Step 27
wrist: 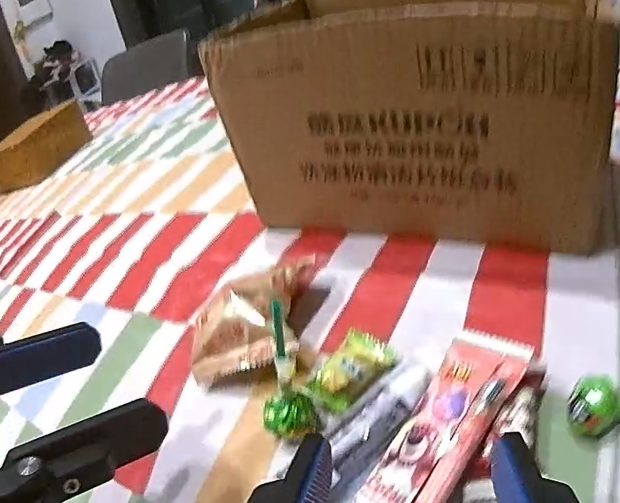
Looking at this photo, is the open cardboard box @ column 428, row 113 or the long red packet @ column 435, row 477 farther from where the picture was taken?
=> The open cardboard box.
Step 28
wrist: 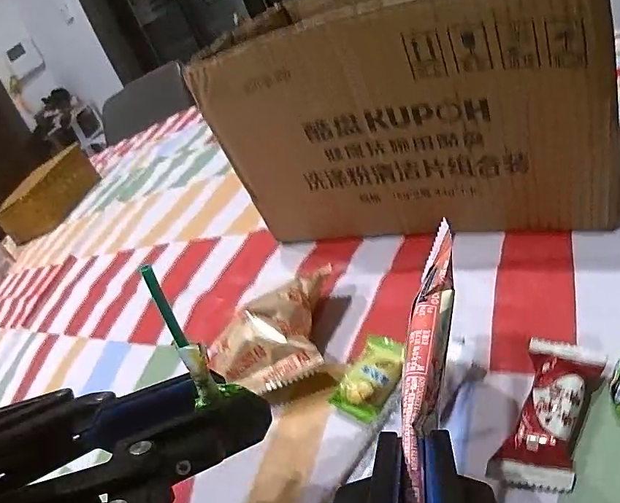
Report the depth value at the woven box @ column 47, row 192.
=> 73cm.
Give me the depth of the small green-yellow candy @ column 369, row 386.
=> 19cm.
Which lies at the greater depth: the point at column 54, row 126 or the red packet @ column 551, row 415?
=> The point at column 54, row 126.
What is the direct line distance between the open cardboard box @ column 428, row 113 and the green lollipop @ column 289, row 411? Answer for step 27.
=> 16cm.
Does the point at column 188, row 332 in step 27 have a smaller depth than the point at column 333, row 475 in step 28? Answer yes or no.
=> No.
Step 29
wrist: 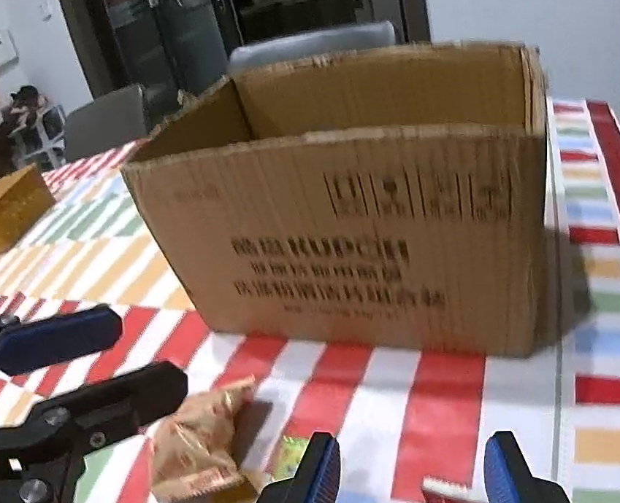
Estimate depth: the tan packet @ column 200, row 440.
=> 22cm.
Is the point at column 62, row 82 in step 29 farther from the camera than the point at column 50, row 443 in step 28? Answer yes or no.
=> Yes.
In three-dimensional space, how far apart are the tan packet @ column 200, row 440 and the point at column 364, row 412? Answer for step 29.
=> 10cm.
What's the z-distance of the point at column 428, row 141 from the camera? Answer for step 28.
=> 22cm.
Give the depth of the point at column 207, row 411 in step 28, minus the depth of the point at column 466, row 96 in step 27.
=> -7cm.
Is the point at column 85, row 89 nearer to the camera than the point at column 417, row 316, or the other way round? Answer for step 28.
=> The point at column 417, row 316.
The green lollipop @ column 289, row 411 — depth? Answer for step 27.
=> 19cm.
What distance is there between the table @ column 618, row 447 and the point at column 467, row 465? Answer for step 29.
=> 8cm.
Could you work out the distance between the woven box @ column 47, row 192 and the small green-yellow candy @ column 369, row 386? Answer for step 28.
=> 77cm.
